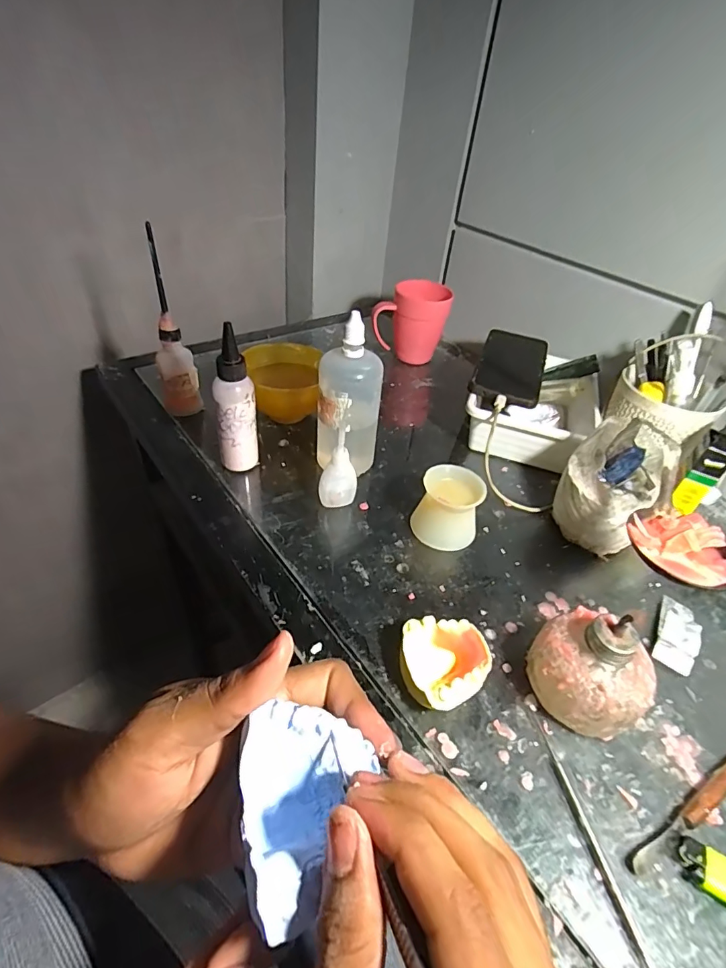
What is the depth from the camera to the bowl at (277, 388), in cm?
55.7
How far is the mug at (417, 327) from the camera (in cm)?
67.2
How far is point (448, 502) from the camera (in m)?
0.412
